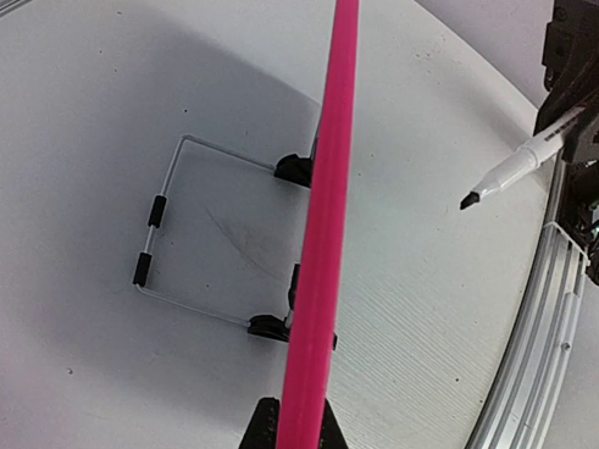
The axial distance from the jaws to the marker at column 544, row 145 is 6.0 cm.
Per the wrist feed, pointing the jaws at the marker at column 544, row 145 needs a move up.
To center on the marker at column 544, row 145, the arm must translate right.
